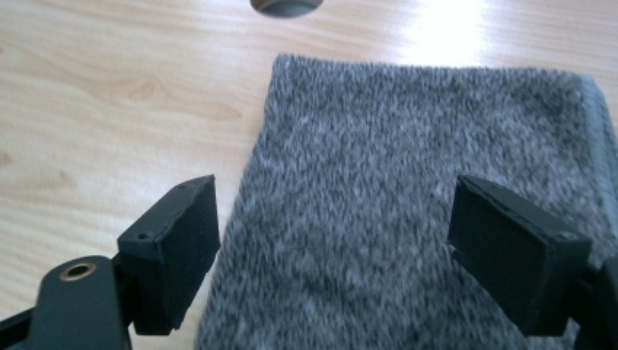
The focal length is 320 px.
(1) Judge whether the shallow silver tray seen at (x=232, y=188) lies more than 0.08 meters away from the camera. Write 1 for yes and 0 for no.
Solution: Not in view.
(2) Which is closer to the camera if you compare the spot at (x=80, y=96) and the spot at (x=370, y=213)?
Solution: spot at (x=370, y=213)
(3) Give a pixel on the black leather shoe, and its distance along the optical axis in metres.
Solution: Not in frame.
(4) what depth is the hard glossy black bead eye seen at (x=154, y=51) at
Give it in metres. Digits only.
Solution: Can't see any hard glossy black bead eye.
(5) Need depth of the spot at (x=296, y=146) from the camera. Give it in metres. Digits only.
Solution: 0.131
